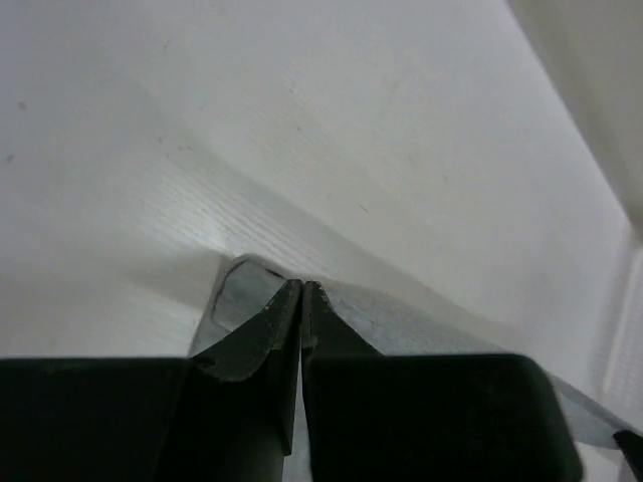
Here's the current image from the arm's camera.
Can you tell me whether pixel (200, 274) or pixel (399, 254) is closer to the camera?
Pixel (200, 274)
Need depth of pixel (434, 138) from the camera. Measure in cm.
33.2 cm
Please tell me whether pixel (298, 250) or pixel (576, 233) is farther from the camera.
Pixel (576, 233)
